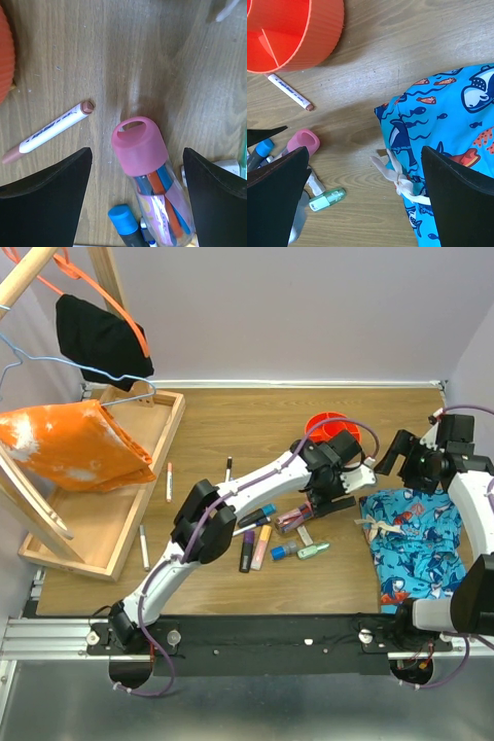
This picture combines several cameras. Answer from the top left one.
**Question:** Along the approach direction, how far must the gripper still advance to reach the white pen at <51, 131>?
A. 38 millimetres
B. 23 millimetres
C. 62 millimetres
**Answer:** A.

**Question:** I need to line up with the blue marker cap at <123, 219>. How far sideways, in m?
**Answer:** Left: 0.018 metres.

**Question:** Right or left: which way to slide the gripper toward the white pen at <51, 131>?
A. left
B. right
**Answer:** A.

